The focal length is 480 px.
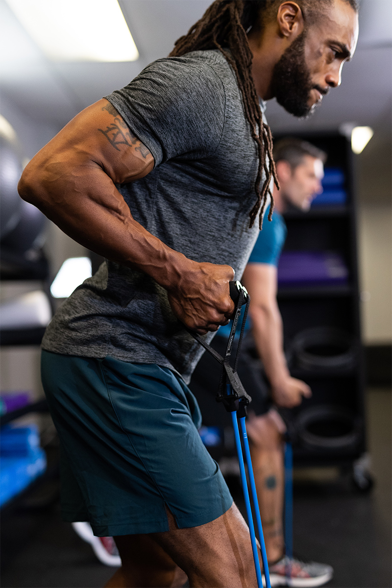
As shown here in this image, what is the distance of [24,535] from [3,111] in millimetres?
1899

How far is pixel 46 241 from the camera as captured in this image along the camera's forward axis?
3645mm

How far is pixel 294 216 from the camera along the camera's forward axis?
3.04 m

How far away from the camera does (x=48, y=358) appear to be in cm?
84

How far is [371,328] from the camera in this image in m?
6.61

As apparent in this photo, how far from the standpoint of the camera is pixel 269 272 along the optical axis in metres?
1.72

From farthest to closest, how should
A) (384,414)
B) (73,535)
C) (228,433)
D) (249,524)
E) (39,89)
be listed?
(384,414) → (228,433) → (73,535) → (39,89) → (249,524)

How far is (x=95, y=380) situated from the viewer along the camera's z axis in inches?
30.4

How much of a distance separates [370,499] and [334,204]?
1.70 metres

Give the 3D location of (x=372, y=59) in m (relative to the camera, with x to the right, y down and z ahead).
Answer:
(0.55, -0.73, 1.50)

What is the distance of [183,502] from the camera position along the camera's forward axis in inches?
28.3

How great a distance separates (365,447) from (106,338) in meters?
2.49

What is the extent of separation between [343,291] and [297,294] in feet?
0.91

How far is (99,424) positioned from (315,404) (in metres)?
2.62

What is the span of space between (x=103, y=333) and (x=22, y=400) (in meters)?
1.71

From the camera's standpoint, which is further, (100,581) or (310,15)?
(100,581)

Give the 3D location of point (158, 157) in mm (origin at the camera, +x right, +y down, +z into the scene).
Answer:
(-55, -201, 711)

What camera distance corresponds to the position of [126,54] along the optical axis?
1.45 m

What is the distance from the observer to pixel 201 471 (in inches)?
29.2

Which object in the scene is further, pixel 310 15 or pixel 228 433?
pixel 228 433

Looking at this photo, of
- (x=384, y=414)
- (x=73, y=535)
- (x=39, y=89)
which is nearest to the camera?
(x=39, y=89)

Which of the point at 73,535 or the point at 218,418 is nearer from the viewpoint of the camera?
the point at 218,418

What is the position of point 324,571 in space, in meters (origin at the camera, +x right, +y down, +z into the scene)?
(0.48, 1.03, 1.80)
